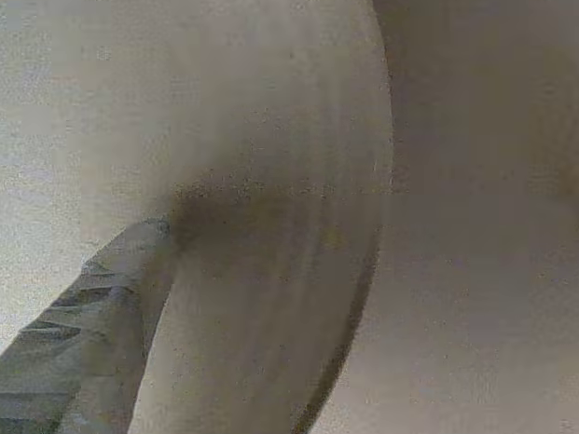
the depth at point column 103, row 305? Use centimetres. 10
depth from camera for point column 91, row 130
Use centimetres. 15
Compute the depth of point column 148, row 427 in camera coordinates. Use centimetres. 14
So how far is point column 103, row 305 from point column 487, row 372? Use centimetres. 8
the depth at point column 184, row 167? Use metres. 0.15
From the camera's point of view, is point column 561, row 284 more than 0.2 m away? No
